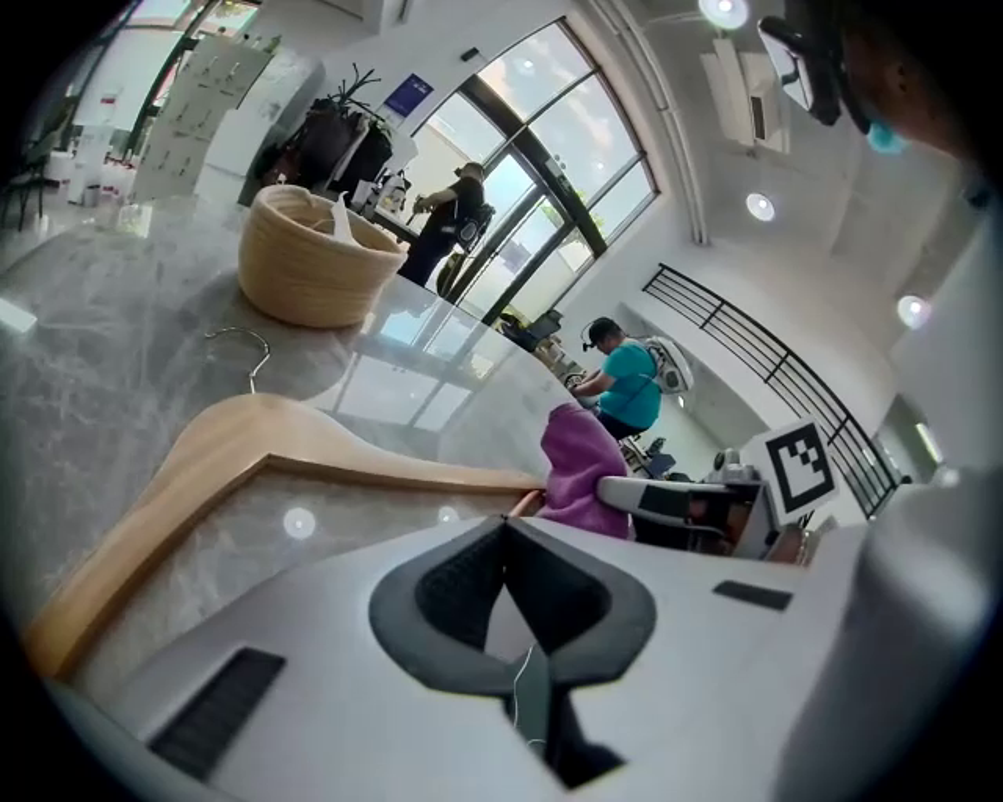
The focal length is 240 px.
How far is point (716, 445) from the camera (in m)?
4.62
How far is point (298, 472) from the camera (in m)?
0.11
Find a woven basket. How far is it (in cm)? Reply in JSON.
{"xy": [320, 257], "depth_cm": 14.0}
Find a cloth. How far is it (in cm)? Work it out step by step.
Position in the image: (582, 466)
Opposite edges: (550, 466), (628, 471)
Size in pixels = sqrt((628 - 550)^2 + (471 - 466)^2) = 78 px
Actual size: about 7.6 cm
Distance = focal length * actual size / size in pixels = 240 * 7.6 / 78 = 23.4 cm
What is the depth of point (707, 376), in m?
3.67
